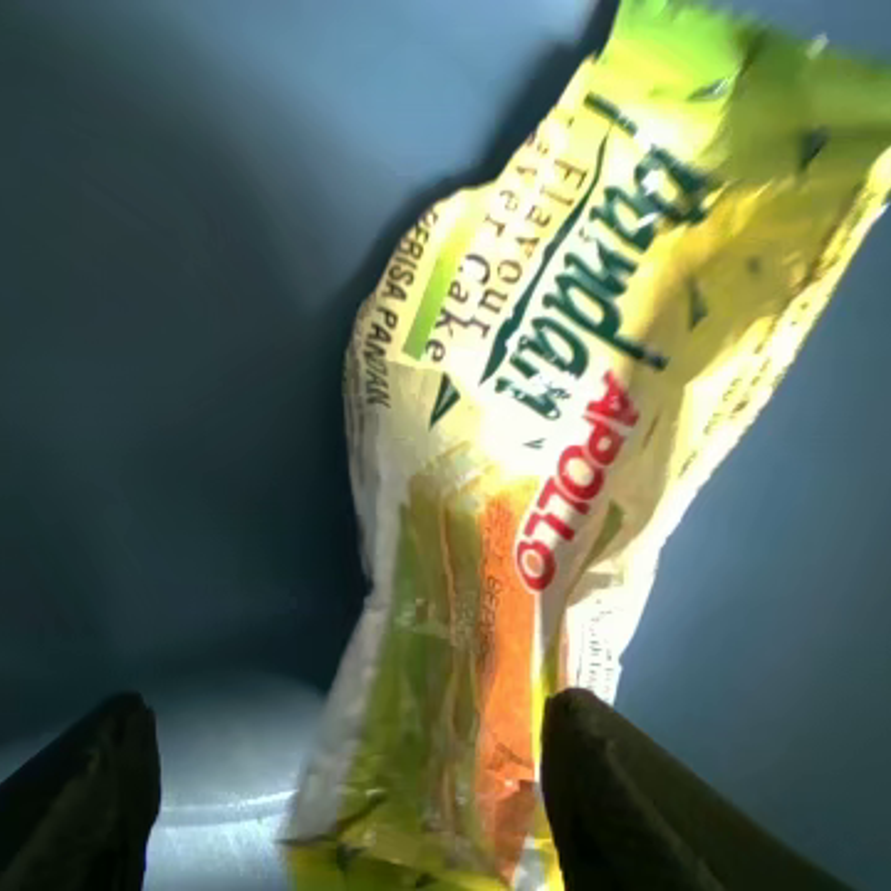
Work out how the tool tip must move in its own frame to touch the yellow-green-orange wrapper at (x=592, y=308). [cm] Count right and down and forward as positive.
Answer: (+3.3, -4.3, +3.0)
